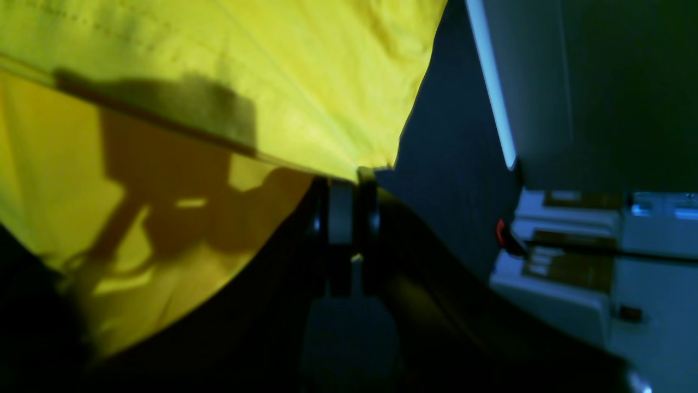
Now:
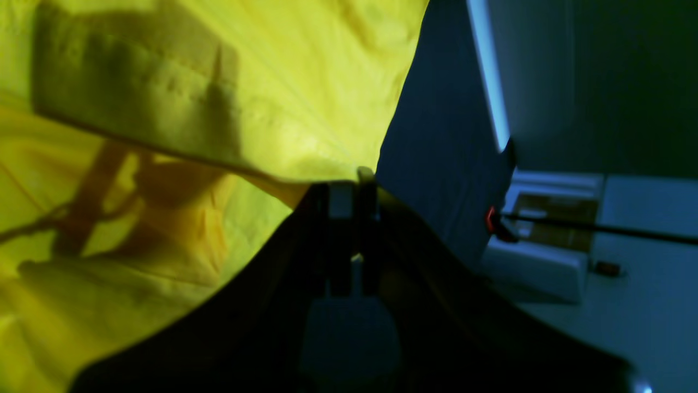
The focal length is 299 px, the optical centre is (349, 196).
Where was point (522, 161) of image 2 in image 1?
[530, 181]
